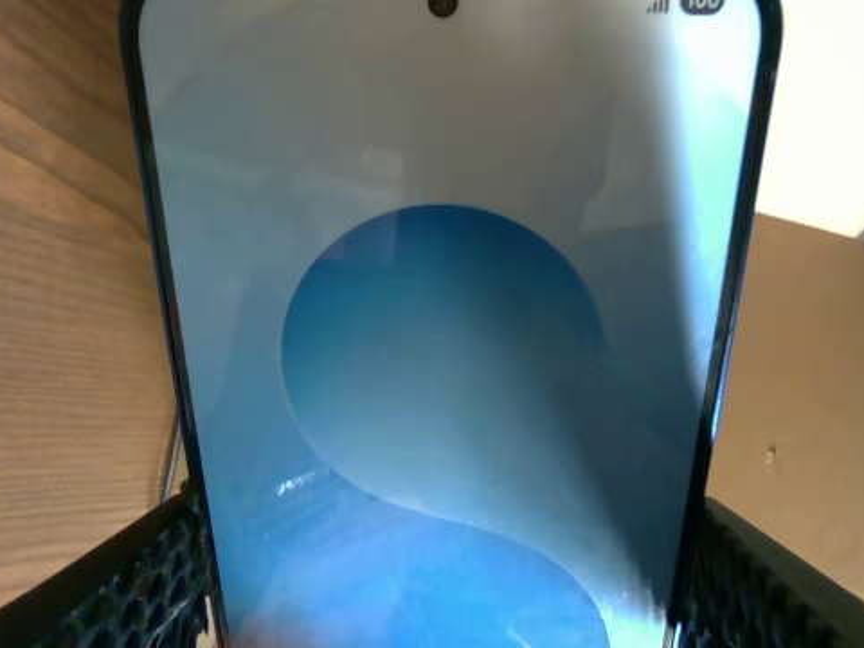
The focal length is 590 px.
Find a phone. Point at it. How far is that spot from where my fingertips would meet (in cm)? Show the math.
Where the fingertips would meet: pixel (443, 531), depth ≈ 9.5 cm
Phone: pixel (450, 171), depth ≈ 7.2 cm
Ahead = object depth - fingertip depth = 7.2 - 9.5 = -2.3 cm
Right of the fingertips ≈ 0.1 cm
Down from the fingertips ≈ -5.2 cm
Straight-line distance = sqrt(ahead^2 + right^2 + down^2) = sqrt((-2.3)^2 + 0.1^2 + (-5.2)^2) = 5.7 cm
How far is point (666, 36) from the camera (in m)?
0.066
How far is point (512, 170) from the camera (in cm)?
7.2
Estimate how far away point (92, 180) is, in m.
0.241
